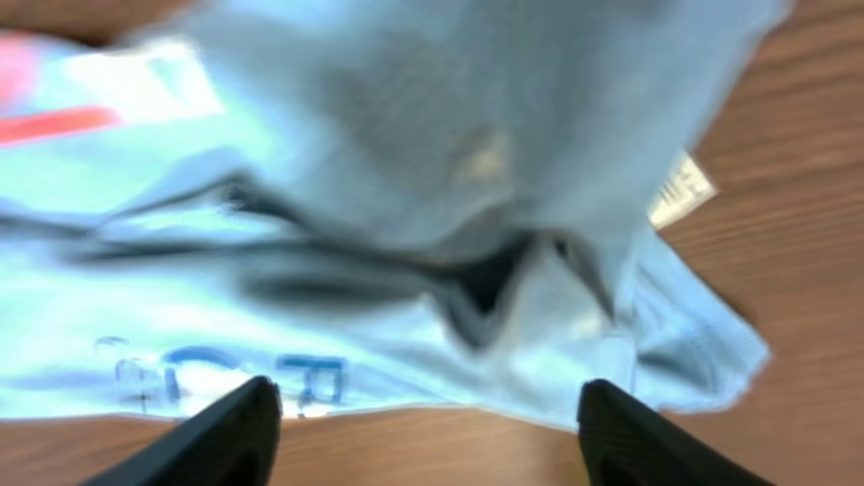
Checking alignment with the small white tag at (x=689, y=189): does the arm go left or right? Use a full sentence.
In this image, the small white tag at (x=689, y=189) sits on the gripper's right.
In the wrist cam view, is the small white tag at (x=689, y=189) up or down from where the gripper points, and by how much? In mm, please. Use a full sentence.
From the hand camera's perspective, the small white tag at (x=689, y=189) is offset from the gripper centerline by 24 millimeters up.
How far past the fingertips, in the pointing direction, is the small white tag at (x=689, y=189)? In mm, please. Use a full sentence.
Along where the gripper points, the separation between its tips and the small white tag at (x=689, y=189) is 77 millimeters.
